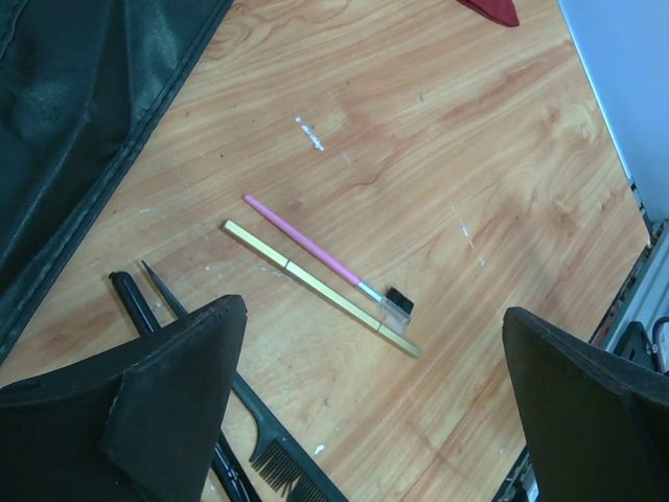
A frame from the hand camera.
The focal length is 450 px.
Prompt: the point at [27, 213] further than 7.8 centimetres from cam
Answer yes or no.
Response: yes

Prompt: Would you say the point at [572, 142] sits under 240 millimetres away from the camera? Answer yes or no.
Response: no

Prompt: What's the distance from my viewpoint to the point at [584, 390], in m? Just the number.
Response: 0.086

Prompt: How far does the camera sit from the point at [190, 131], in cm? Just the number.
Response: 24.3

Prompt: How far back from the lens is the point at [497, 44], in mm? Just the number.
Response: 400

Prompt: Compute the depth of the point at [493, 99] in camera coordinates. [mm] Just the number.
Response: 387

